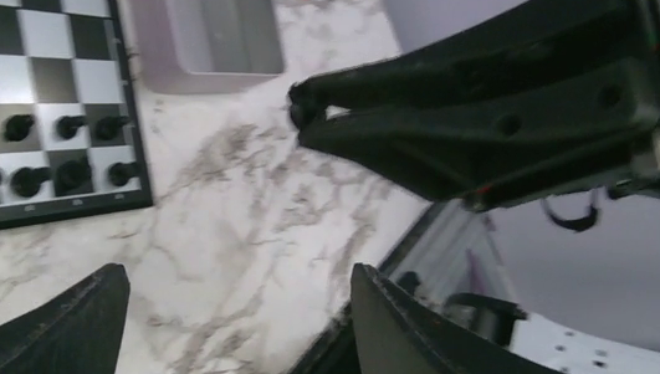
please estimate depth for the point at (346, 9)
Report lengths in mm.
~643 millimetres
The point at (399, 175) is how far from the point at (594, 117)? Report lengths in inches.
~3.3 inches
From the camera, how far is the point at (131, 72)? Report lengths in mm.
~409 millimetres
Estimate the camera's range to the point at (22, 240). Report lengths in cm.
~32.7 centimetres
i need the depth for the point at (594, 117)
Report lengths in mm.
~192 millimetres
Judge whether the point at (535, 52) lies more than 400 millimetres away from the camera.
no
